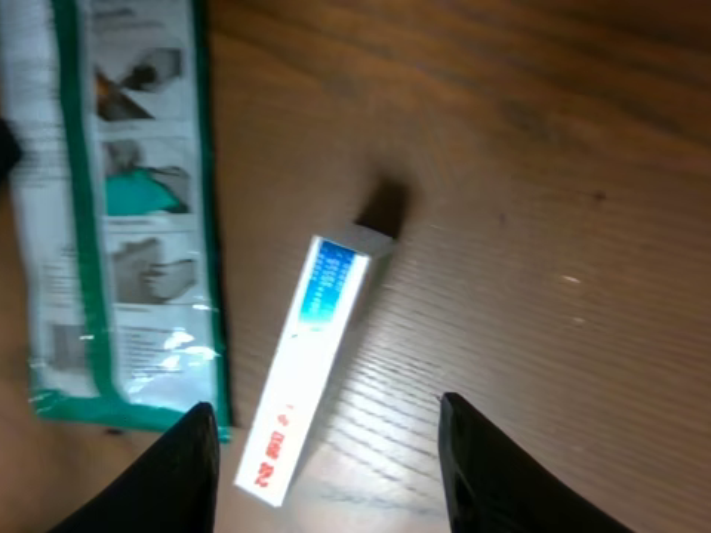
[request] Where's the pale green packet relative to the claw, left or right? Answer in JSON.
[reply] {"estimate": "left"}
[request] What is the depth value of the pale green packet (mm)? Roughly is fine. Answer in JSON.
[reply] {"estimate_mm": 250}
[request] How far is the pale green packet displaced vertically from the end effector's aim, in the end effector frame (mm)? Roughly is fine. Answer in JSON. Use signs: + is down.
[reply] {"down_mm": -5}
